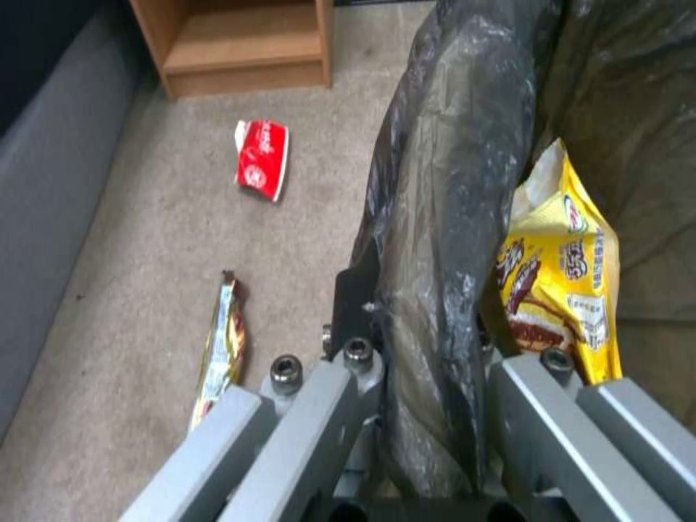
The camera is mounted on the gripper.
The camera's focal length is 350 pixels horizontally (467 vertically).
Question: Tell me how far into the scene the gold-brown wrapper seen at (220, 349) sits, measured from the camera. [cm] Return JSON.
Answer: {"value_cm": 55}

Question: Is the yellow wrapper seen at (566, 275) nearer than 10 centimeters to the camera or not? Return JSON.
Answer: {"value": false}

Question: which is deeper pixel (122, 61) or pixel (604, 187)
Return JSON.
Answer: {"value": "pixel (122, 61)"}

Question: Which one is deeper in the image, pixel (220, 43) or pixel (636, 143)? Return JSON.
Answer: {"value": "pixel (220, 43)"}

